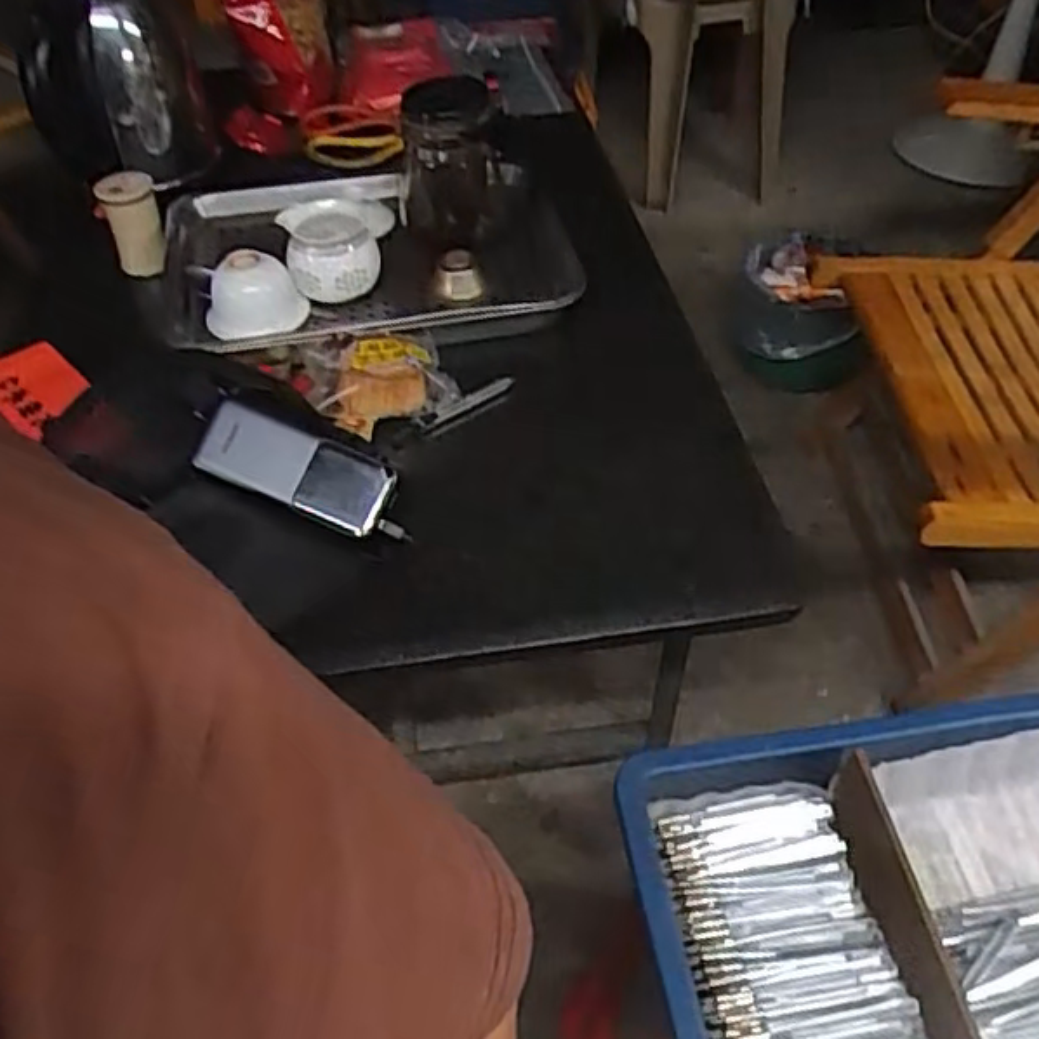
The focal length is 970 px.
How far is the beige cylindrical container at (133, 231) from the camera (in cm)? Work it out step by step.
Opposite edges: (120, 172), (146, 278)
Real size ≈ 9.8 cm
Size in pixels = √((146 - 120)² + (278 - 172)²) = 109 px
Distance from the camera = focal length × real size / size in pixels = 970 × 9.8 / 109 = 87.2 cm
